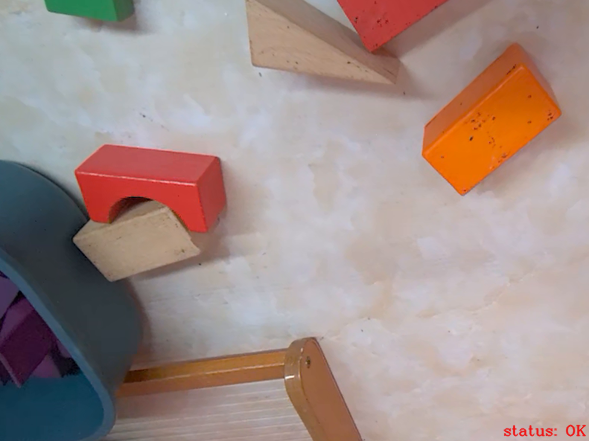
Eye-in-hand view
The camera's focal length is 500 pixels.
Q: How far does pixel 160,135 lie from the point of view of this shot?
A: 0.290 meters.
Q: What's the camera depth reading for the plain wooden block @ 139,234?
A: 0.290 meters.
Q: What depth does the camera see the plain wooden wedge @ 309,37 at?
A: 0.212 meters.
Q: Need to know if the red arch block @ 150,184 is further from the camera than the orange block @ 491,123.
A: Yes.
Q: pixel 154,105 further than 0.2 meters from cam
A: Yes.
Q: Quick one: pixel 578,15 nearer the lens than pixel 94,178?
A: Yes.
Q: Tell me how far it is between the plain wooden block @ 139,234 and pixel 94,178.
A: 0.032 meters.
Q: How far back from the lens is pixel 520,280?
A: 0.282 meters.
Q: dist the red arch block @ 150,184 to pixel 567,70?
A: 0.206 meters.
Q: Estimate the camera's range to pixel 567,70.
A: 0.214 meters.
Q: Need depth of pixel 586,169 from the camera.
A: 0.235 meters.
